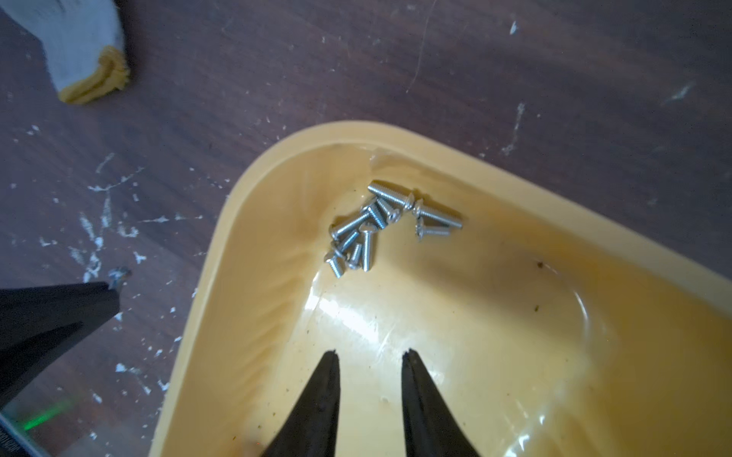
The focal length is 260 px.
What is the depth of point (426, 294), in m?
0.133
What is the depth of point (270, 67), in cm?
14.3
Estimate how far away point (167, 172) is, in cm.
17.2
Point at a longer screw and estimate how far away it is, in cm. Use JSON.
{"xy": [349, 224], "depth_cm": 13.6}
